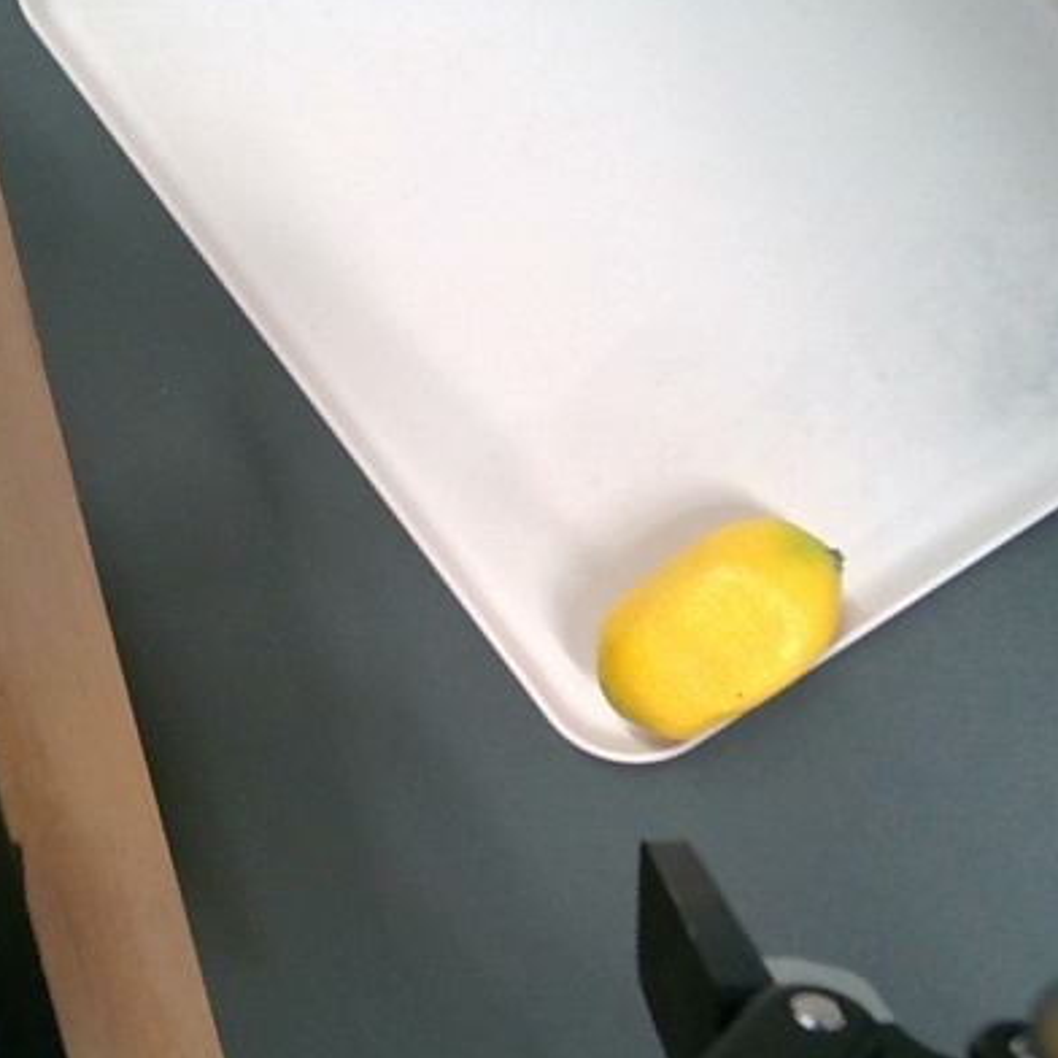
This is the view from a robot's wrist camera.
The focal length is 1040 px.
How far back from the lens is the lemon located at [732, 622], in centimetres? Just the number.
31.6
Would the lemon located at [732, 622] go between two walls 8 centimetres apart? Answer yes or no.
Yes
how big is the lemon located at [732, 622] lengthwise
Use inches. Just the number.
3.3
